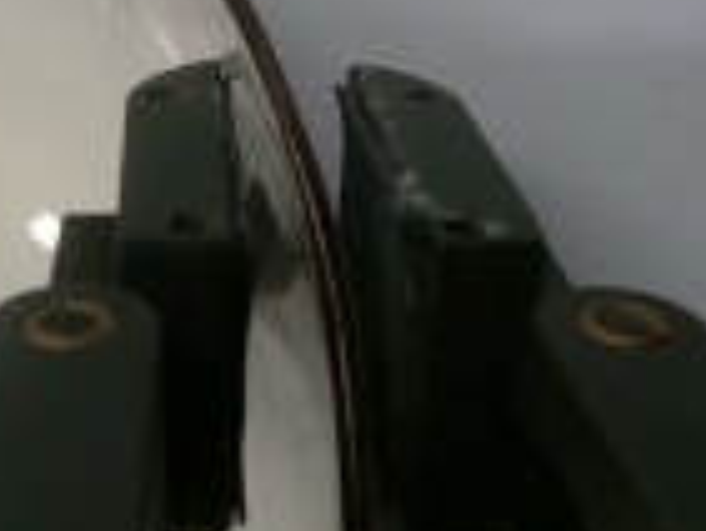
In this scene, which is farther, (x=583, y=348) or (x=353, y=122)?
(x=353, y=122)

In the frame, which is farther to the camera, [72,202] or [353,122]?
[72,202]

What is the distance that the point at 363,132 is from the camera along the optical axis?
0.093m

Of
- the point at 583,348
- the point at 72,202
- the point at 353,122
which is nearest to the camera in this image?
the point at 583,348

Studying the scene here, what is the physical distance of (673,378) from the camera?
0.228 feet

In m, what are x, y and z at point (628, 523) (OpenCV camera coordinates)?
(0.014, 0.014, 0.061)

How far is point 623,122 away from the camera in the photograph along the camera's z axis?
4.08 inches

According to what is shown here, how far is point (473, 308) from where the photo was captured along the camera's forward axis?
77 millimetres

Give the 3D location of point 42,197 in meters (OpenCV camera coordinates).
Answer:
(-0.037, -0.008, 0.124)

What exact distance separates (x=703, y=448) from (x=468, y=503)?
0.078 feet

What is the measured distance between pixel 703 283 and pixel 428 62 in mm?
36

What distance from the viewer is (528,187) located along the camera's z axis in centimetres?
10.7

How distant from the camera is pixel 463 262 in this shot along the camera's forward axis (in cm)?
7.5

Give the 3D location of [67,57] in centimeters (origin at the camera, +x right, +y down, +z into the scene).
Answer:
(-3.5, -2.5, 12.8)

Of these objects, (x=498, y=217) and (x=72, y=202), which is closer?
(x=498, y=217)

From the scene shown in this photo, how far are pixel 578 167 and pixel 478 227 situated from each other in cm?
3.1

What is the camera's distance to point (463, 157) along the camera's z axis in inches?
3.37

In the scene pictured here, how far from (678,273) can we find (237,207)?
4.1 centimetres

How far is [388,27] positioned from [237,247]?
0.050 meters

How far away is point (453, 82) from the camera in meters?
0.113

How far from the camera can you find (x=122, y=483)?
5.8cm

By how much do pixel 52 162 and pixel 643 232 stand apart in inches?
2.60

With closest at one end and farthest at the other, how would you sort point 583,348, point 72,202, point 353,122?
point 583,348 < point 353,122 < point 72,202
